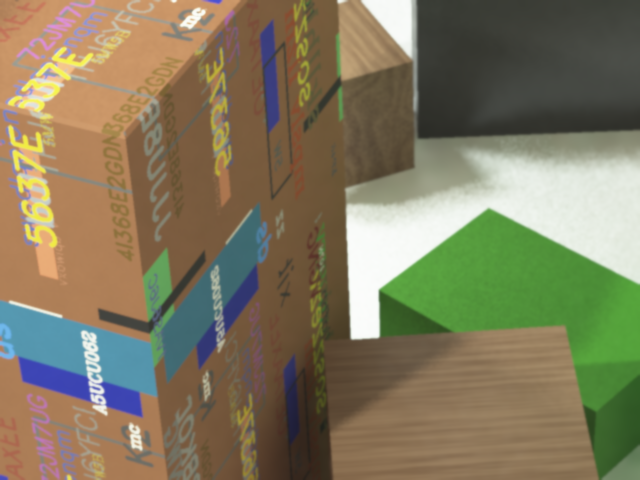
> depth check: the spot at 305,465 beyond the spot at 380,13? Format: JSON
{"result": false}
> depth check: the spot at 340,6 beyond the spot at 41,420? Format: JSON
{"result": true}
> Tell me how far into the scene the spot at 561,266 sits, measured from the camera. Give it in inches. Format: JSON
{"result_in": 21.7}
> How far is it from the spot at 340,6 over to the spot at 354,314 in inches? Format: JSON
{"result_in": 4.3}
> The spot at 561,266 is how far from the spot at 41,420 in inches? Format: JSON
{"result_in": 7.0}
